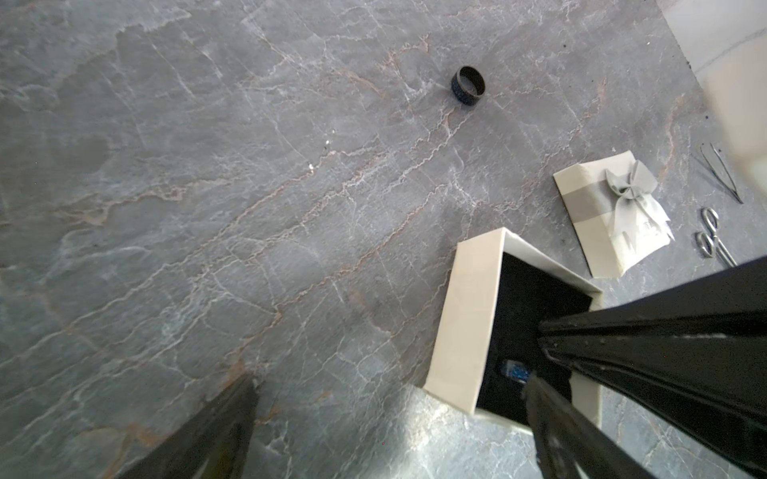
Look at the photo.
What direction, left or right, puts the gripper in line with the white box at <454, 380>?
Right.
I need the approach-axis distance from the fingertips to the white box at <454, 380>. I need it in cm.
0.9 cm.
